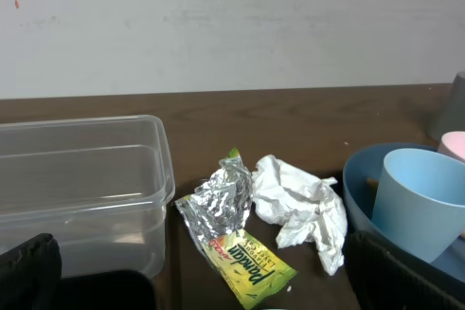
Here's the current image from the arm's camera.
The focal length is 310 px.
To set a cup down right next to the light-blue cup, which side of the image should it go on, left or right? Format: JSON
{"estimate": "right"}
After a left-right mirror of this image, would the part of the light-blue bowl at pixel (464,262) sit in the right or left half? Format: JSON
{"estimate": "left"}
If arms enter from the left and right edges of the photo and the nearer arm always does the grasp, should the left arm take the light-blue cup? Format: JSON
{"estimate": "no"}
